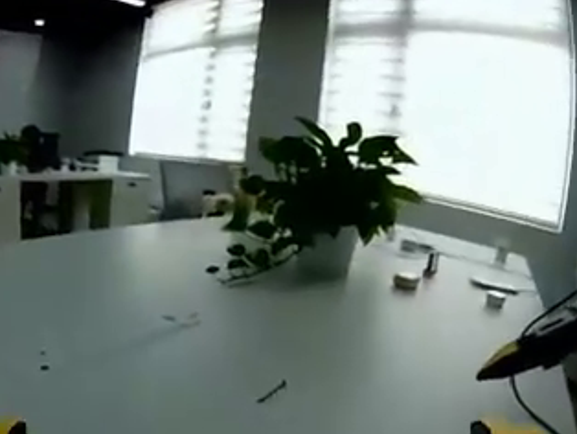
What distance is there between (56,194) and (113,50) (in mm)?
1986

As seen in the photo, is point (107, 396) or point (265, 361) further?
point (265, 361)

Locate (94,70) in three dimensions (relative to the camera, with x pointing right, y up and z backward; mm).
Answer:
(-2529, 2045, -4509)

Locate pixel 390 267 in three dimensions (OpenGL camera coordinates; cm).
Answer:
(29.5, -14.0, -108.4)

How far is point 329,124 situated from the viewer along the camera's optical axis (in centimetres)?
273.7

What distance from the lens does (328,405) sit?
394mm

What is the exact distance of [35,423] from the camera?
265mm

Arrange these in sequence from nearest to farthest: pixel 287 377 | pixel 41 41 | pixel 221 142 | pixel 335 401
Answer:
1. pixel 335 401
2. pixel 287 377
3. pixel 221 142
4. pixel 41 41

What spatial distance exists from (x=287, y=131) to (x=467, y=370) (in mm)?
2553

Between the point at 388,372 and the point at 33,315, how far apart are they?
1.705ft

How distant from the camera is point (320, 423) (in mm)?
359

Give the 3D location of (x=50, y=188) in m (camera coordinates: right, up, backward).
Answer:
(-2.668, 0.383, -3.803)

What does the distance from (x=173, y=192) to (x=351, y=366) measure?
1.344 meters

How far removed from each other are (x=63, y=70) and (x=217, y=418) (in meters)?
5.826

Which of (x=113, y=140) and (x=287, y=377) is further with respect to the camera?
(x=113, y=140)

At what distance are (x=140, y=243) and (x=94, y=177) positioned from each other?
94.57 inches

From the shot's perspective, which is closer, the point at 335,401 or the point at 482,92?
the point at 335,401

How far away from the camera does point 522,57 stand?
1.980 meters

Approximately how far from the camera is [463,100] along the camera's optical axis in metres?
2.227

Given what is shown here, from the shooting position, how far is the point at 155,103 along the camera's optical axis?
3877 mm

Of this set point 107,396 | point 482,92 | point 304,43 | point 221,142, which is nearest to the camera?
point 107,396

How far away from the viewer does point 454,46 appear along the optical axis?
87.16 inches

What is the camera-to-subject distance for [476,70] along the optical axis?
2.156 m
